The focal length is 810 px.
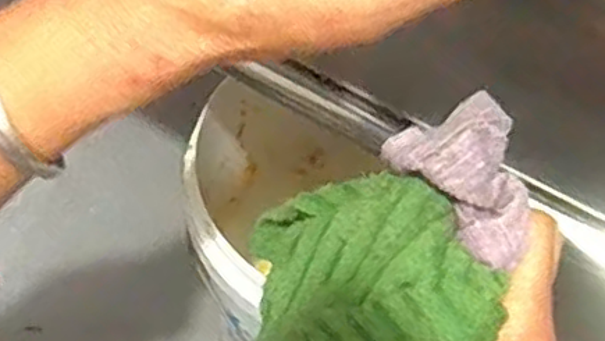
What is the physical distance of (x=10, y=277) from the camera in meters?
0.980

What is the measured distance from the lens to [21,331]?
0.967 m

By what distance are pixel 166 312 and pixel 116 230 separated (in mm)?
126

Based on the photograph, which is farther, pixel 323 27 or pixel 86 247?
pixel 86 247

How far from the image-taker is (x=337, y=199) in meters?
0.347

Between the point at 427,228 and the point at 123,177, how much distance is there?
777 mm

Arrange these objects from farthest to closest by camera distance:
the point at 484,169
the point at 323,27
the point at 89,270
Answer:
1. the point at 89,270
2. the point at 484,169
3. the point at 323,27

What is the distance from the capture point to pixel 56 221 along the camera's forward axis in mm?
1017

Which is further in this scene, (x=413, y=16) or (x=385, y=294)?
(x=385, y=294)

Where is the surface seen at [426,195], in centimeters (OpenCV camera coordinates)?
(4.9, 1.0, 32.4)

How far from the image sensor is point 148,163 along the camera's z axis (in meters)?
1.046

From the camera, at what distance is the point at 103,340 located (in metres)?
0.968

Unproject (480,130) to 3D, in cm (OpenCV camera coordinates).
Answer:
(6.9, -1.6, 31.5)

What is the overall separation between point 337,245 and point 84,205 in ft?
2.447

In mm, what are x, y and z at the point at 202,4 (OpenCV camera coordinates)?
(-31, -52, 256)

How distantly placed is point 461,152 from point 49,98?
0.494ft

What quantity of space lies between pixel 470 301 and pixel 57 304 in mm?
783

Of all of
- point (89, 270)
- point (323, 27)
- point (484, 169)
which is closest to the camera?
point (323, 27)

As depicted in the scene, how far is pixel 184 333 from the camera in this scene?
3.170ft

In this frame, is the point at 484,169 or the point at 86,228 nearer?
the point at 484,169

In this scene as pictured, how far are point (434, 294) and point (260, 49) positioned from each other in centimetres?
11.5

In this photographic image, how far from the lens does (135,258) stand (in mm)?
1013

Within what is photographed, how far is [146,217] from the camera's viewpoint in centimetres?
103.0
